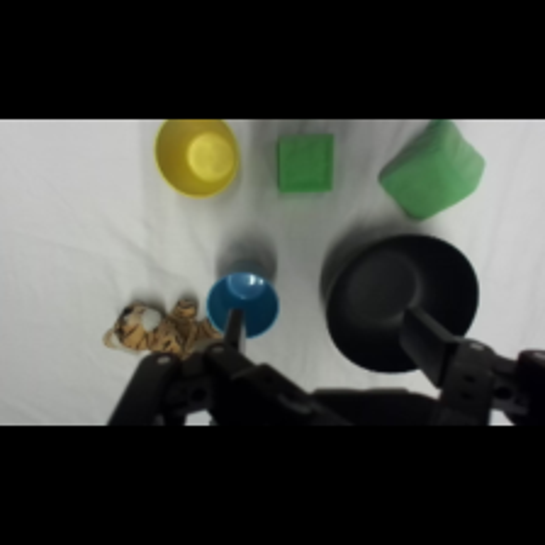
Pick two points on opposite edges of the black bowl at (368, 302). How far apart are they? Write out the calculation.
Real span ≈ 17.6 cm
Edge pixels: (339, 345), (463, 258)
Span in the image = √((463 − 339)² + (345 − 258)²) = 151 px
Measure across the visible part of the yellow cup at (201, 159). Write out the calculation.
Real span ≈ 9.2 cm
Edge pixels: (156, 159), (237, 159)
Span in the image = 237 − 156 = 81 px
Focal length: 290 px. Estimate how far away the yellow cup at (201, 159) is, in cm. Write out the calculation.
Depth = focal length × real span / span in the image = 290 × 9.2 / 81 = 32.9 cm
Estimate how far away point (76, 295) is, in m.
0.40
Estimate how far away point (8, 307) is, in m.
0.40
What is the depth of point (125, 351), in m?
0.42
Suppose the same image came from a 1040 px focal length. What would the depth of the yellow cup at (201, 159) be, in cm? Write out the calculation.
Depth = focal length × real span / span in the image = 1040 × 9.2 / 81 = 118.1 cm
